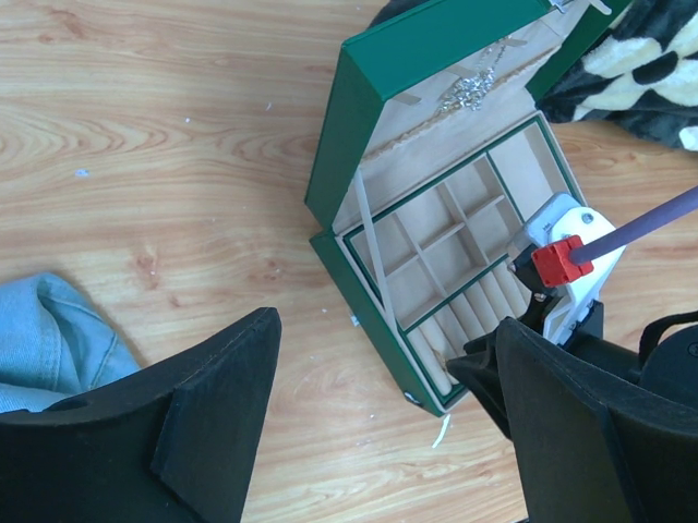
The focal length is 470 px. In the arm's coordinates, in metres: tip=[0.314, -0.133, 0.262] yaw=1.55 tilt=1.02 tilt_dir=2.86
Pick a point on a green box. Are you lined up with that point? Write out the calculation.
Green box: at (349, 142)
Spot straight below the gripper: (268, 314)
Offset right in the image ≈ 0.008 m
Offset up in the image ≈ 0.085 m
Image right, in the arm's axes = (cos(yaw), sin(yaw)) = (cos(1.55), sin(1.55)) = (0.021, 1.000)
Image up, in the arm's axes = (-sin(yaw), cos(yaw)) = (-1.000, 0.021)
Move = offset right × image right + offset up × image up = 0.008 × (0.021, 1.000) + 0.085 × (-1.000, 0.021) = (-0.085, 0.010) m
New position = tip + move = (0.314, -0.133) + (-0.085, 0.010) = (0.229, -0.123) m
Length of the move = √((-0.085)² + 0.010²) = 0.086 m
Lined up (within 0.02 m)? 0.086 ≥ 0.02, so no
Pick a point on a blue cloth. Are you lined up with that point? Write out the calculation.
Blue cloth: at (7, 337)
Spot straight below the gripper: (268, 314)
Offset right in the image ≈ -0.162 m
Offset up in the image ≈ -0.016 m
Image right, in the arm's axes = (cos(yaw), sin(yaw)) = (cos(1.55), sin(1.55)) = (0.021, 1.000)
Image up, in the arm's axes = (-sin(yaw), cos(yaw)) = (-1.000, 0.021)
Move = offset right × image right + offset up × image up = -0.162 × (0.021, 1.000) + (-0.016) × (-1.000, 0.021) = (0.013, -0.162) m
New position = tip + move = (0.314, -0.133) + (0.013, -0.162) = (0.327, -0.295) m
Length of the move = √(0.013² + (-0.162)²) = 0.163 m
Lined up (within 0.02 m)? 0.163 ≥ 0.02, so no
